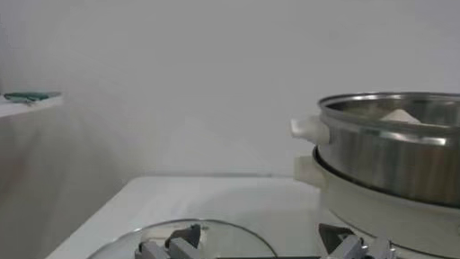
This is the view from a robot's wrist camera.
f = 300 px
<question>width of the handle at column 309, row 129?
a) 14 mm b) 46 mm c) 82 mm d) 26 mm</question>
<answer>b) 46 mm</answer>
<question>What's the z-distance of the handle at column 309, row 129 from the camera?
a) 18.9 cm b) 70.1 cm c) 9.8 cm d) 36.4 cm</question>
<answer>d) 36.4 cm</answer>
